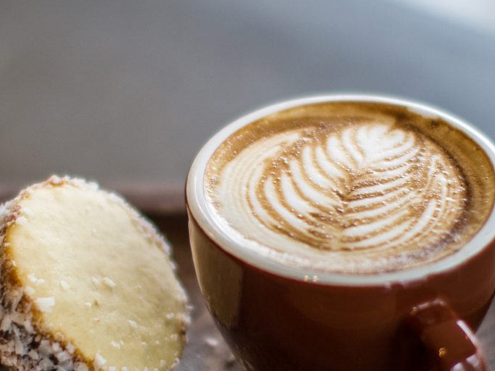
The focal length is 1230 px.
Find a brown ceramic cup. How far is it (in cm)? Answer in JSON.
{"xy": [355, 313], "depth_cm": 31.6}
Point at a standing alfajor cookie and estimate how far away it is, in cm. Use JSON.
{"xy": [78, 296], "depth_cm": 34.6}
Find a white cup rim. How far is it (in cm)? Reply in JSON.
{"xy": [349, 279], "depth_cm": 31.1}
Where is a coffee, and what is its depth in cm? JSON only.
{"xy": [350, 189], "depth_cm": 34.6}
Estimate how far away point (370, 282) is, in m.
0.31
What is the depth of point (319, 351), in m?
0.33
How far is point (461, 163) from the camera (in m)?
0.35
